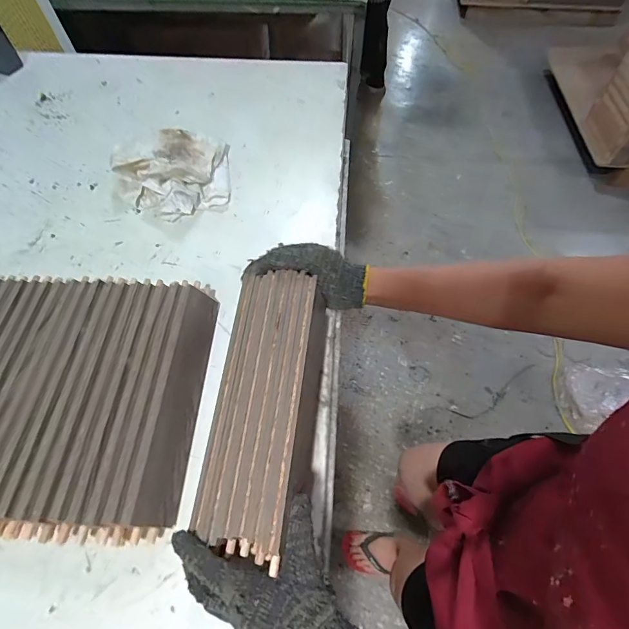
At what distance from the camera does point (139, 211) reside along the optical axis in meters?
0.653

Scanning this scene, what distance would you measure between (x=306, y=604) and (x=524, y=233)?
214.1 cm

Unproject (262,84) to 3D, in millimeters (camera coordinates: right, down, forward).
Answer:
(-118, -523, 842)

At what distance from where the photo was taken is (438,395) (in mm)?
1391

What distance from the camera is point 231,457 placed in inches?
14.57

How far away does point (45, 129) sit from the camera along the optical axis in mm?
771

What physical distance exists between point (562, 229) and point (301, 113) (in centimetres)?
177.8

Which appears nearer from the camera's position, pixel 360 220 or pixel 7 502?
pixel 7 502

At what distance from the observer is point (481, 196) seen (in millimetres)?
2011

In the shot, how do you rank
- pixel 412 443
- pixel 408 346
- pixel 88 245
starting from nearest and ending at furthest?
1. pixel 88 245
2. pixel 412 443
3. pixel 408 346

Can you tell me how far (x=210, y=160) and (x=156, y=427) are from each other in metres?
0.496

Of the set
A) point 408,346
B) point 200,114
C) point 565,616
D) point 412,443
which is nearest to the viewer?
point 565,616

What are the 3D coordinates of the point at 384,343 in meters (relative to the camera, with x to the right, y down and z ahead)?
(0.281, 0.118, 1.493)

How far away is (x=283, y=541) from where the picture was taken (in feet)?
1.069

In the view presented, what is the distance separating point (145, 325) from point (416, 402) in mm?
1127

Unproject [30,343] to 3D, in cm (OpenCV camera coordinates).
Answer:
(-35.1, 3.6, 45.8)

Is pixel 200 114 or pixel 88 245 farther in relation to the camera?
pixel 200 114

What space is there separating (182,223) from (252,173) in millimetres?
173

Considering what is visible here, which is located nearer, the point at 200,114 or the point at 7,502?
the point at 7,502

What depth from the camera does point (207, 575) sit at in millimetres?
317

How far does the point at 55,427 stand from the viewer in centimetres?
41.4

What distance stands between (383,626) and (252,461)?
104.0 cm

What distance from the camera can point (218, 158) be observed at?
701mm
